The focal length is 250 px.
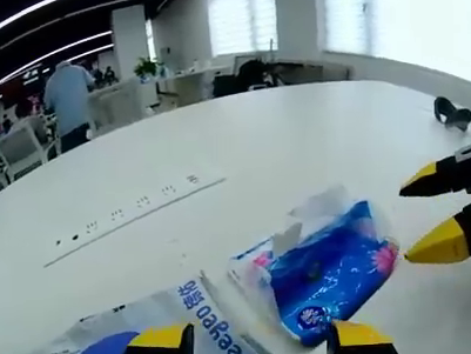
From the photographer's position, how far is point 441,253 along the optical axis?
0.391 ft

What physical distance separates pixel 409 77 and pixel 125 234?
2.286m

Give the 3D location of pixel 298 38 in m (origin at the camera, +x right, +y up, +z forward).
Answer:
(0.676, 1.617, 2.471)

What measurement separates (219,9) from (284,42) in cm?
170.0

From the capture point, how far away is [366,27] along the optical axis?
1797 millimetres

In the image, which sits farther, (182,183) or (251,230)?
(182,183)

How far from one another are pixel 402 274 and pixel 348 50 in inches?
98.88

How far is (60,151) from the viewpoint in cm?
200.5

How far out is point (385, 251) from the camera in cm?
19.3

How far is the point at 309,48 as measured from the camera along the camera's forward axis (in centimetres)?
241.7

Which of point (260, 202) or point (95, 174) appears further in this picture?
point (95, 174)

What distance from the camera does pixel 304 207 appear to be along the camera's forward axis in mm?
204

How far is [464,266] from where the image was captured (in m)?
0.167

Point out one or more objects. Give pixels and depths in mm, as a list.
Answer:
- blue tissue pack (328, 266): 187 mm
- white table (240, 142): 493 mm
- flush power strip (134, 208): 334 mm

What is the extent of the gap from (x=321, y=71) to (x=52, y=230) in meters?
2.245

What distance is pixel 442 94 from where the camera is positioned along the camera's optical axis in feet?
4.615

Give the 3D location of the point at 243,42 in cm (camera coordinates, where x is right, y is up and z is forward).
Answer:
(8.8, 204.6, 335.0)
